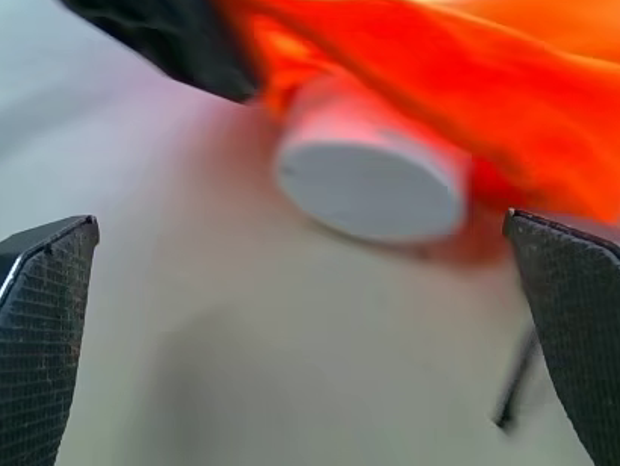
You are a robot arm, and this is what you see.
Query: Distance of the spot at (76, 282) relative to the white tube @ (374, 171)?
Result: Best guess: 5.8 cm.
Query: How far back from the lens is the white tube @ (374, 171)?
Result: I'd say 11.5 cm.
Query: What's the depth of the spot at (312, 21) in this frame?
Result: Estimated at 10.5 cm.
